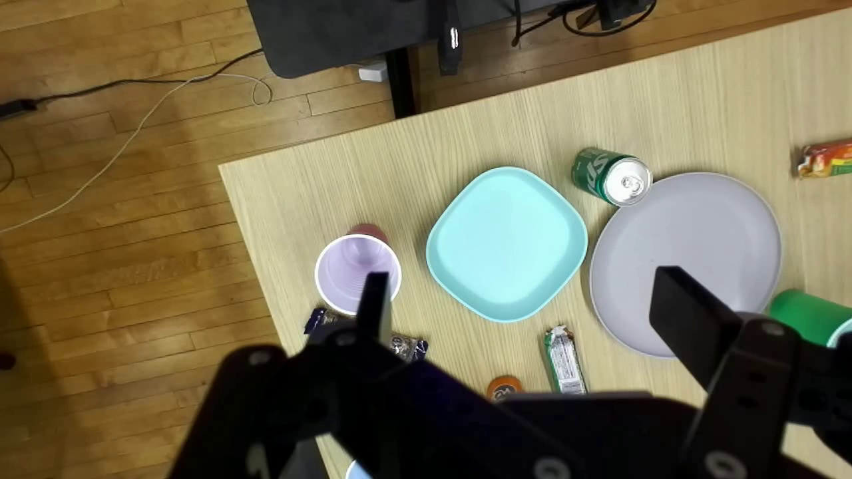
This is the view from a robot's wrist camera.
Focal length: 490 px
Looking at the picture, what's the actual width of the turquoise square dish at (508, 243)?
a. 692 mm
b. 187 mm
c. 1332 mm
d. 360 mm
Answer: b
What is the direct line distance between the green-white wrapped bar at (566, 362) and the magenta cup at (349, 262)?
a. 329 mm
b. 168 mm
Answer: a
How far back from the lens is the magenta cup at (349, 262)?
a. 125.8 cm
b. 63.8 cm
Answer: b
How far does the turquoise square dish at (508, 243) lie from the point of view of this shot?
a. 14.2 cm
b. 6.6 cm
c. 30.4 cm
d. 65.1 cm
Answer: d
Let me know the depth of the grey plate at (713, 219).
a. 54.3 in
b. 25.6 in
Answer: b
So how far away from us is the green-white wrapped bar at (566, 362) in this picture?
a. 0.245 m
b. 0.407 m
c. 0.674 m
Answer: c
